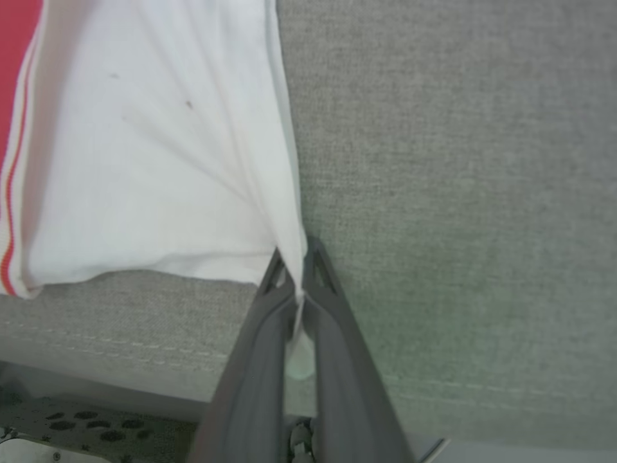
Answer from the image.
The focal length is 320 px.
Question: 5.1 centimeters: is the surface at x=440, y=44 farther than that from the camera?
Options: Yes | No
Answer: Yes

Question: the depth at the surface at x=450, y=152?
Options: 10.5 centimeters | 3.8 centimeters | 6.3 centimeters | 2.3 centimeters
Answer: 10.5 centimeters

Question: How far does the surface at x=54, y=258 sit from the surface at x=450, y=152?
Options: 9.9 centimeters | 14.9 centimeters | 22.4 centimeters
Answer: 14.9 centimeters

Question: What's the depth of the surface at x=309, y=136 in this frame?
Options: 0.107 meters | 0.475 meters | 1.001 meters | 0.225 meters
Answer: 0.107 meters

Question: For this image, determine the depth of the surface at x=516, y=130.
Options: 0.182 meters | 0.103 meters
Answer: 0.103 meters

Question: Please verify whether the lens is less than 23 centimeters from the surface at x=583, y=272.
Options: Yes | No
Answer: Yes

